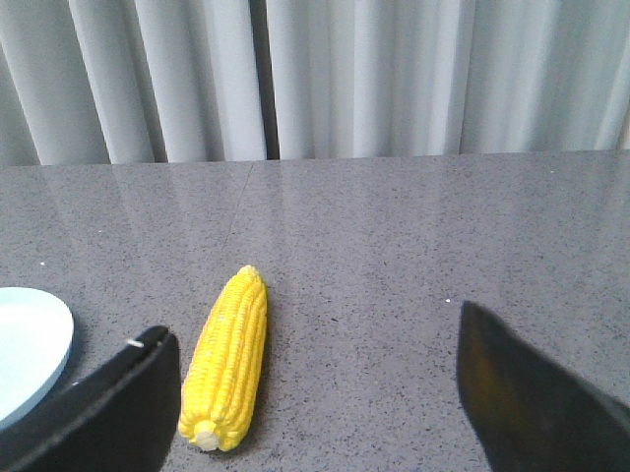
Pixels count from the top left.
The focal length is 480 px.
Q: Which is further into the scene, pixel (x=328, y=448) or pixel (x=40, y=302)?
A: Pixel (x=40, y=302)
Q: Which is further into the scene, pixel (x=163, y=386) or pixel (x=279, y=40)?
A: Pixel (x=279, y=40)
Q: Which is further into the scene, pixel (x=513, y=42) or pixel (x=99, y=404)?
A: Pixel (x=513, y=42)
